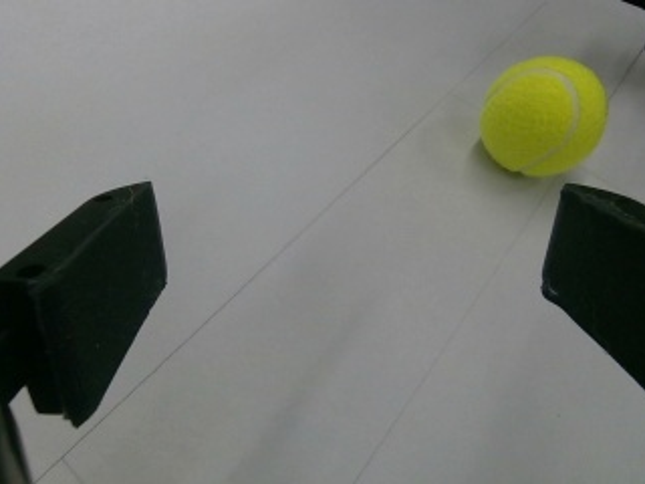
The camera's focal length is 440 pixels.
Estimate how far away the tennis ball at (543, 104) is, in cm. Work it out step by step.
Actual size ≈ 6.4 cm
Edges: (543, 57), (543, 176)
Size in pixels = 176 − 57 = 119 px
Distance from the camera = focal length × actual size ÷ size in pixels = 440 × 6.4 ÷ 119 = 23.7 cm
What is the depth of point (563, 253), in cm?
9.1
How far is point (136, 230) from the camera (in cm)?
8.5
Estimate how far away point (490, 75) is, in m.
0.331
